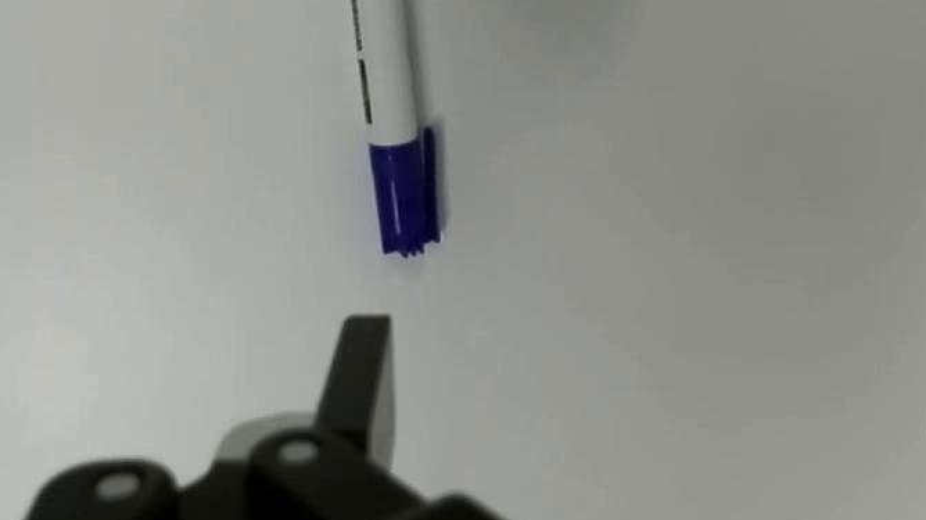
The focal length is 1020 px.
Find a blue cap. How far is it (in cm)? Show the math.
Location: (404, 165)
Opposite edges: (402, 145), (415, 253)
Span in the image = √((415 - 402)² + (253 - 145)²) = 109 px
Actual span ≈ 3.5 cm
Distance = focal length · actual span / span in the image = 1020 · 3.5 / 109 = 32.8 cm
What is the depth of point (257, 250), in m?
0.33
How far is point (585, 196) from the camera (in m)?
0.33
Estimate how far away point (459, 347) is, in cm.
35.2
